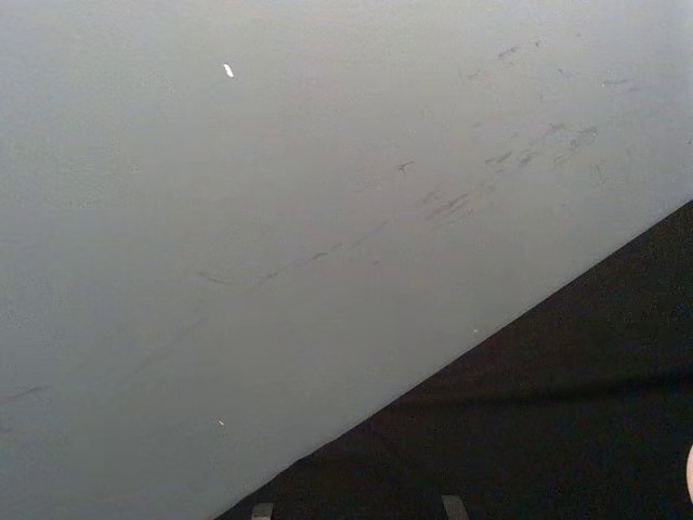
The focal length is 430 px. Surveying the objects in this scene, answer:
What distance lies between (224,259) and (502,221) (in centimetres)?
29.0

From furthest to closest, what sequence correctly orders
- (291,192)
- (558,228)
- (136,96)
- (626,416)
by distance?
(558,228) → (291,192) → (136,96) → (626,416)

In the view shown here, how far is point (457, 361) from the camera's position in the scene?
1.110ft

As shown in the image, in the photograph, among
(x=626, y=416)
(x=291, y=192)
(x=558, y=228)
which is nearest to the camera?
(x=626, y=416)

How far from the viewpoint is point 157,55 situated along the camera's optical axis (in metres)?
0.324

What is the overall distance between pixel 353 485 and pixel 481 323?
0.171 m

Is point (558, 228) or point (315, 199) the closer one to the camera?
point (315, 199)

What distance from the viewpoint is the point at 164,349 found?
14.58 inches

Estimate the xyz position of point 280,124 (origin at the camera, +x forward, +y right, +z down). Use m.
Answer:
(0.364, -0.057, -0.110)

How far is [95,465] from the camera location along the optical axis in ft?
1.218

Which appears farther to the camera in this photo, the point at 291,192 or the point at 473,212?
the point at 473,212

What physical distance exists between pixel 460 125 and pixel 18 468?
1.625ft

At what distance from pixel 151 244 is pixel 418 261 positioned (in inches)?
9.80

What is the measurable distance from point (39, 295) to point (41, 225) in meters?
0.055

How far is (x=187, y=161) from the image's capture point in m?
0.346

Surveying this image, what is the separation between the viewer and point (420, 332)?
0.388 m

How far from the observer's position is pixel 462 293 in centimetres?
41.1

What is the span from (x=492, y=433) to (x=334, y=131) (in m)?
0.269

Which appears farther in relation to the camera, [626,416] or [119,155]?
[119,155]

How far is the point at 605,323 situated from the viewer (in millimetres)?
308

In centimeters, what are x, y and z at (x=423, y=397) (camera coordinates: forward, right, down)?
(32.1, 5.7, 10.8)

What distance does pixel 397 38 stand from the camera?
1.250 ft

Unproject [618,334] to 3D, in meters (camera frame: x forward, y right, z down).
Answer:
(0.299, 0.191, 0.057)
